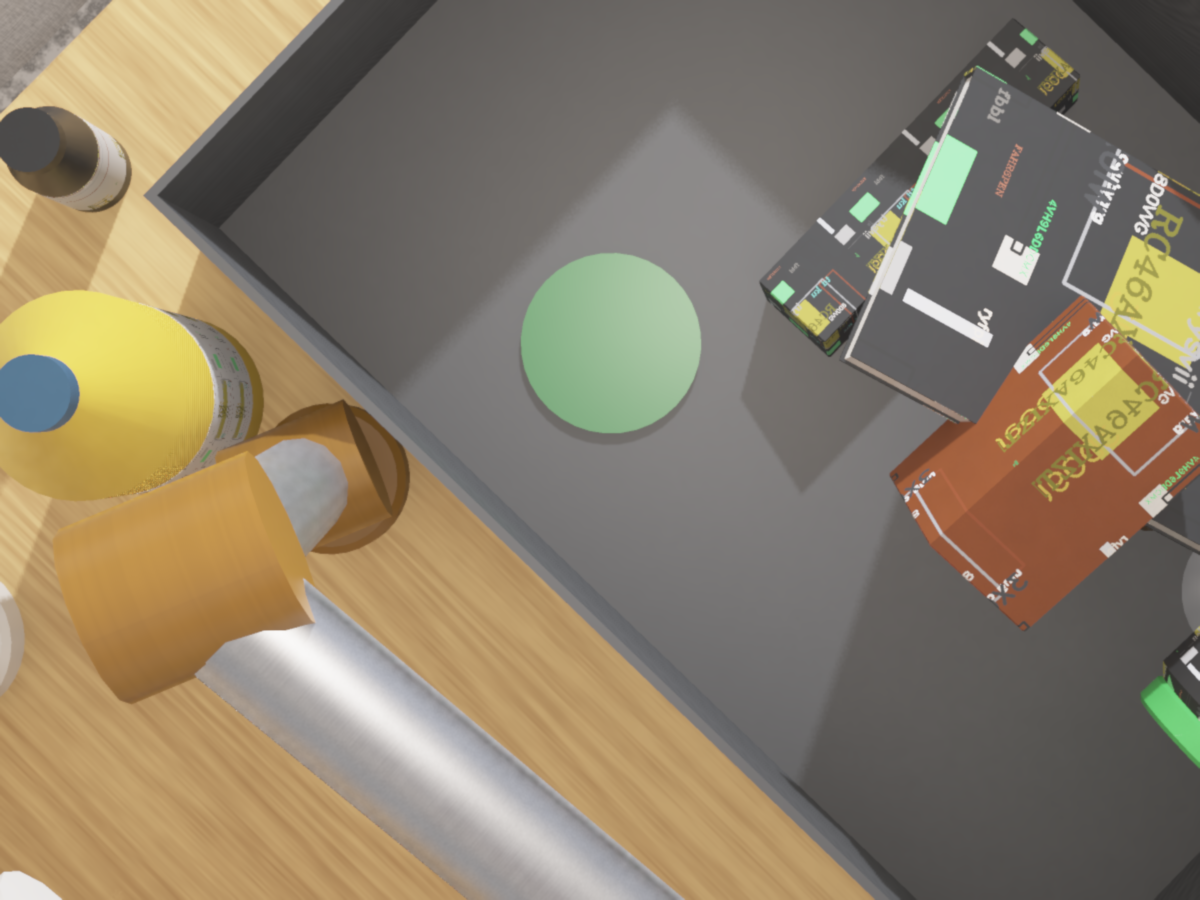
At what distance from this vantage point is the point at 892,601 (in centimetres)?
117.9

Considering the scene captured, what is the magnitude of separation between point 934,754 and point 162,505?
1.964 feet

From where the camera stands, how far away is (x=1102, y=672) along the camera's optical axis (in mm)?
1180

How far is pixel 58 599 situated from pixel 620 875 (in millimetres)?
543

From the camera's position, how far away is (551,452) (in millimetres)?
1178

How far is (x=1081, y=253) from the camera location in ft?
3.443

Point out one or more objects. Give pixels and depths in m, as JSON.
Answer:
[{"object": "box", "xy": [1053, 466], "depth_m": 0.980}]

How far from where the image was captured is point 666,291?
1173 mm

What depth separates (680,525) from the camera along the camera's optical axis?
3.865 feet

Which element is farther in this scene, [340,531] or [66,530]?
[340,531]

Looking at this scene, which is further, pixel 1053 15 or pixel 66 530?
pixel 1053 15

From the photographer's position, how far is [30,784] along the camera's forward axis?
3.877 ft

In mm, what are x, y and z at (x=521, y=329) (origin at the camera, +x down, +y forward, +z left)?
(-62, 1177, 41)

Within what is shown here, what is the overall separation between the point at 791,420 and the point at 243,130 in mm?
322

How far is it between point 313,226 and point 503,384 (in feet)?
0.419

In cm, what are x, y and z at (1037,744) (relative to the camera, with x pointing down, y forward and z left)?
(15.3, 118.0, -22.7)

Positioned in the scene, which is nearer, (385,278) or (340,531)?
(340,531)

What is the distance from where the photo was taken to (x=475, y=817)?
2.313 ft
